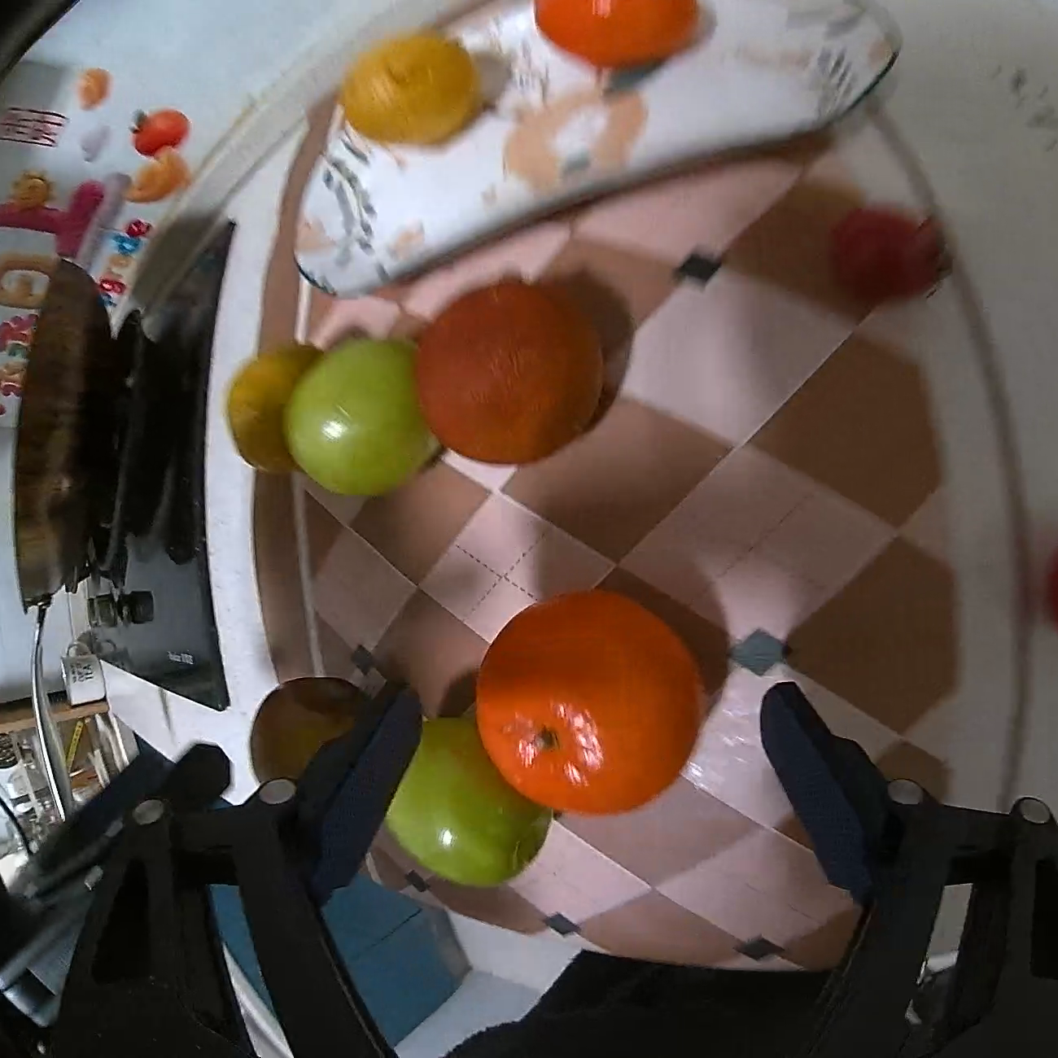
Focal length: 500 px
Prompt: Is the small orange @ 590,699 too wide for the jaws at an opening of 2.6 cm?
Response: yes

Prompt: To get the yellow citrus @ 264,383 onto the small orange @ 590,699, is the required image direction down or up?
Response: down

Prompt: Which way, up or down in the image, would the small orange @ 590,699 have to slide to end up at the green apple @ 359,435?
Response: up

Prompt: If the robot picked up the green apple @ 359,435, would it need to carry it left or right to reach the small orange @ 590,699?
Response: right

